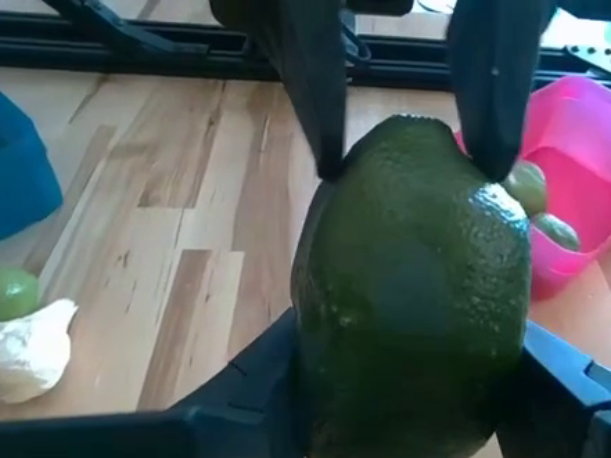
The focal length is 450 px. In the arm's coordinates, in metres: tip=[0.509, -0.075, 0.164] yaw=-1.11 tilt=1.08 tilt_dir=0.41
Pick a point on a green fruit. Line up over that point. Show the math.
Green fruit: pixel (410, 281)
Spot straight below the gripper: (409, 327)
Offset right in the image ≈ -0.005 m
Offset up in the image ≈ -0.013 m, ignoring height (the point only appears above the landing spot because of the viewpoint)
Image right, in the arm's axes = (cos(yaw), sin(yaw)) = (cos(-1.11), sin(-1.11)) = (0.445, -0.896)
Image up, in the arm's axes = (-sin(yaw), cos(yaw)) = (0.896, 0.445)
Move = offset right × image right + offset up × image up = -0.005 × (0.445, -0.896) + (-0.013) × (0.896, 0.445) = (-0.014, -0.001) m
Target = tip + move = (0.509, -0.075) + (-0.014, -0.001) = (0.495, -0.076) m
Length of the move = √((-0.014)² + (-0.001)²) = 0.014 m
Lined up already (within 0.02 m)? 0.014 < 0.02, so yes
